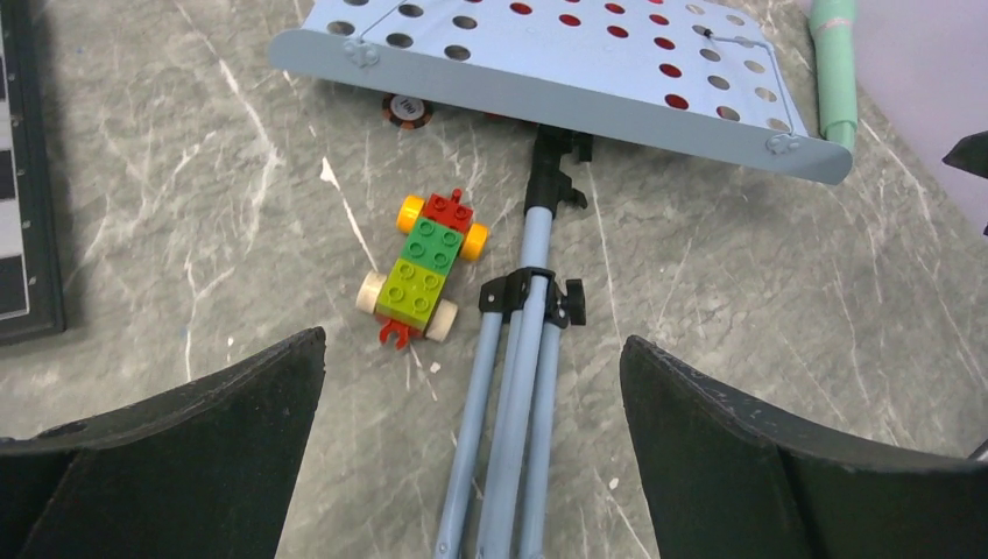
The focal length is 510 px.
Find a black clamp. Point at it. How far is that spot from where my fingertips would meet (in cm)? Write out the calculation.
Where the fingertips would meet: at (472, 342), depth ≈ 14.9 cm
Black clamp: at (506, 290), depth ≈ 33.3 cm
Ahead = object depth − fingertip depth = 33.3 − 14.9 = 18.4 cm
Right of the fingertips ≈ 1.5 cm
Down from the fingertips ≈ -1.2 cm
Total distance = √(ahead² + right² + down²) = √(18.4² + 1.5² + (-1.2)²) = 18.5 cm
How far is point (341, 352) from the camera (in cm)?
32.4
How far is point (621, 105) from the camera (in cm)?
32.4
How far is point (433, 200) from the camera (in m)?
0.34
